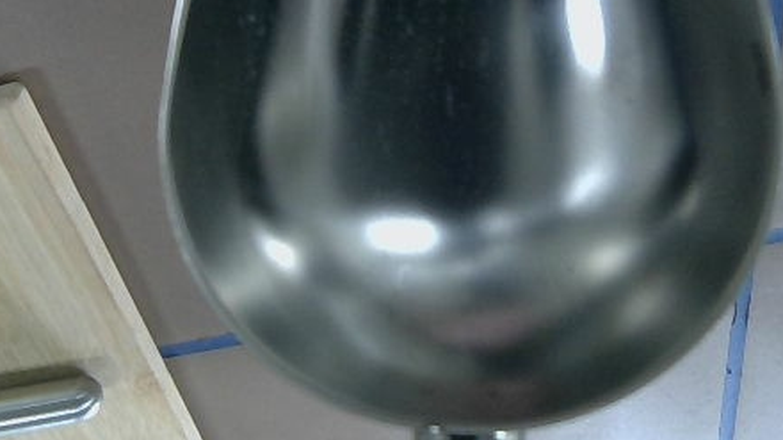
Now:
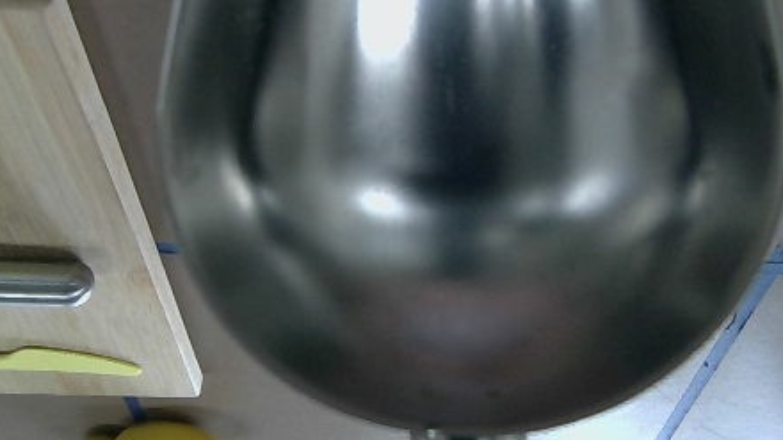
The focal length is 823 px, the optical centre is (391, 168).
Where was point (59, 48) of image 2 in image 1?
[31, 142]
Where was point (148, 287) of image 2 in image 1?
[157, 393]
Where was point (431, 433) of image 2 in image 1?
on the gripper
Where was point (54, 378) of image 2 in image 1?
out of view
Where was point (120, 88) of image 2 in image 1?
[93, 180]
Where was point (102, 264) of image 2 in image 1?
[107, 374]
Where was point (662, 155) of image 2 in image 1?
moved
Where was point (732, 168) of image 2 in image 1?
on the gripper
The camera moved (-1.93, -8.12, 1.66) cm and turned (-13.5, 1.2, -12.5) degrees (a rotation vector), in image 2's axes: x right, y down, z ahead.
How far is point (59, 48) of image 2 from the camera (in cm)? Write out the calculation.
Same point in image 1: (31, 142)
Lens distortion: small
Corrected for the turn = (31, 142) rotated by (13.5, -1.2, 12.5) degrees = (29, -143)
Disparity in y = -143 − 48 = -191 px
Pixels from centre = -143 − 168 = -311 px
Depth = (focal length × move down − pixels from centre × move ahead) ÷ disparity = (823 × (-8.12) − (-311) × 1.66) ÷ (-191) = (-6682.76 − (-516.26)) ÷ (-191) = -6166.5 ÷ (-191) = 32.3 cm
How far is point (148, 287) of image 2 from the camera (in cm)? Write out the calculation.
Same point in image 1: (157, 393)
Lens distortion: small
Corrected for the turn = (157, 393) rotated by (13.5, -1.2, 12.5) degrees = (124, 140)
Disparity in y = 140 − 287 = -147 px
Pixels from centre = 140 − 168 = -28 px
Depth = (focal length × move down − pixels from centre × move ahead) ÷ disparity = (823 × (-8.12) − (-28) × 1.66) ÷ (-147) = (-6682.76 − (-46.48)) ÷ (-147) = -6636.28 ÷ (-147) = 45.1 cm
